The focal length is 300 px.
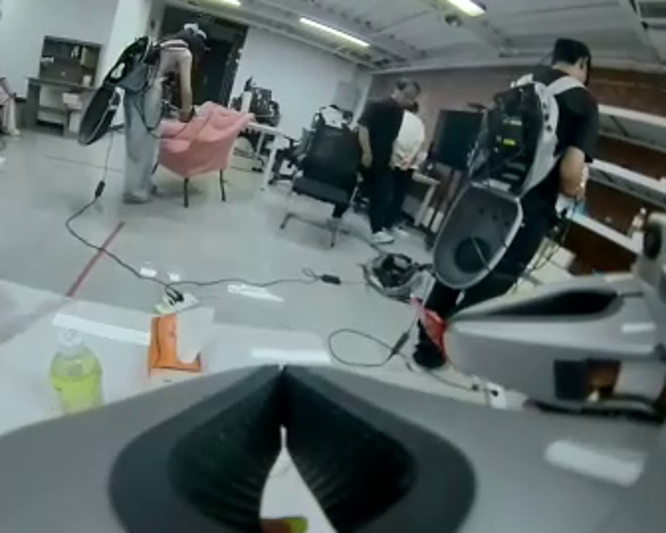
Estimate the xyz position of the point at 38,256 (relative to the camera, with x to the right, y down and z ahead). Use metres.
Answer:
(-1.413, 0.008, 1.037)

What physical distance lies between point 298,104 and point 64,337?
200.14 inches

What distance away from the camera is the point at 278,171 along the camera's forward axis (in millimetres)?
4065

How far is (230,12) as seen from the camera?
353.9cm

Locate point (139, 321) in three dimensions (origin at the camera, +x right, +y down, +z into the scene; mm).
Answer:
(-411, 134, 566)

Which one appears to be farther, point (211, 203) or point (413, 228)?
point (413, 228)

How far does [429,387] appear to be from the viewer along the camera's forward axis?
4.678 feet

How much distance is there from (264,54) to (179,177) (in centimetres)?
283.1

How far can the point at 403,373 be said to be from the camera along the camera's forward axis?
4.767 ft

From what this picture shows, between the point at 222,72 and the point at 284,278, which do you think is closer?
the point at 284,278

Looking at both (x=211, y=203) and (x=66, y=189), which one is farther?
(x=211, y=203)

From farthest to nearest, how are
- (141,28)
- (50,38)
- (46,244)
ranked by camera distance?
(141,28)
(50,38)
(46,244)

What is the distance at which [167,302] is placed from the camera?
1.168 metres

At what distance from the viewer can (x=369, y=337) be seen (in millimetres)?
1606

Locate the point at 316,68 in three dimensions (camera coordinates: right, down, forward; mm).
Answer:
(-183, -3274, 4296)

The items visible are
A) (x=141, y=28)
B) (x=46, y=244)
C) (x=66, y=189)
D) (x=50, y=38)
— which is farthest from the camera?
(x=141, y=28)

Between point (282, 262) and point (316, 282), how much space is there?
273mm

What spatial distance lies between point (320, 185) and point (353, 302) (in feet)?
3.565

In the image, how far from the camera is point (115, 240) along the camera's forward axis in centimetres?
143.1

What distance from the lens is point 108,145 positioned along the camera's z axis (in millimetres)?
2840

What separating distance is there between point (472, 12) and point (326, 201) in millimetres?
2312

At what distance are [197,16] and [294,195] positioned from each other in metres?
3.605

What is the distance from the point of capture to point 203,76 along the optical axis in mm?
4004
